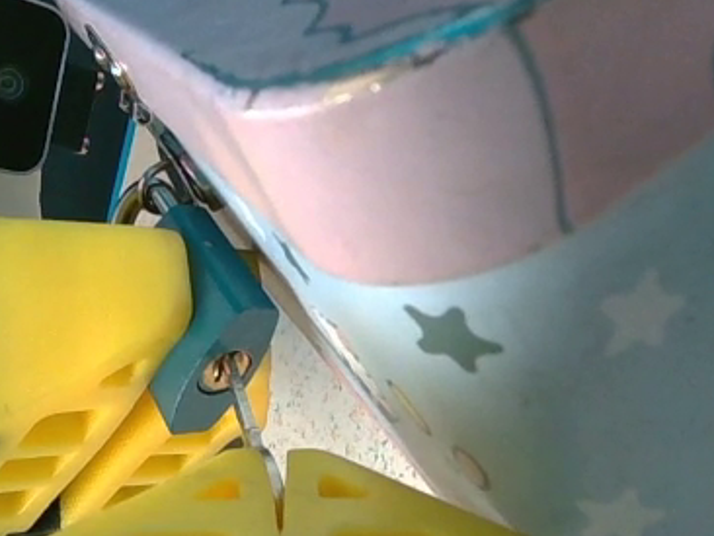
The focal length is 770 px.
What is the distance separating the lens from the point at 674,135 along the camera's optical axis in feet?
0.17

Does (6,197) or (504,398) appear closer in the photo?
(504,398)

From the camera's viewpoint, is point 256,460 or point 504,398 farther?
point 256,460

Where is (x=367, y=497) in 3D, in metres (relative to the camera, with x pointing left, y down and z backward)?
(-0.001, 0.023, -0.080)

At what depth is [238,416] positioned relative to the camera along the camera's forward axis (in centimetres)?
11.5

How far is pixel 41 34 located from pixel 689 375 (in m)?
0.16

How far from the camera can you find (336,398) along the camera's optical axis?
30.3 cm

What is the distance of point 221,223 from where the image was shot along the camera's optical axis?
0.11 meters

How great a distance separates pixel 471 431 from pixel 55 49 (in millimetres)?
150

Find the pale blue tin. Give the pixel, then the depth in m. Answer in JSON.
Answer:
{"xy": [580, 119], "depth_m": 0.049}

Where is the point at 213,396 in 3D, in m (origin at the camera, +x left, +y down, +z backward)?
(0.021, 0.018, -0.110)

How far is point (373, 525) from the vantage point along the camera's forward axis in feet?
0.25

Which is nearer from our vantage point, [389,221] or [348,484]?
[389,221]

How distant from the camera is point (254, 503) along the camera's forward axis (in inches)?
3.05

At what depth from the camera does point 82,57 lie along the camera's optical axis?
0.18m

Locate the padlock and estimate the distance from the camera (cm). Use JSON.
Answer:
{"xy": [223, 306], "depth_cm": 10.2}

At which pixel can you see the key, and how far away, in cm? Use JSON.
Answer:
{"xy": [250, 423], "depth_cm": 11.6}

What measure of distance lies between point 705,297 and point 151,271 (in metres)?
0.07

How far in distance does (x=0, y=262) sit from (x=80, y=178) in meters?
0.69

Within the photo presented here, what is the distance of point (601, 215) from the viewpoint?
54mm
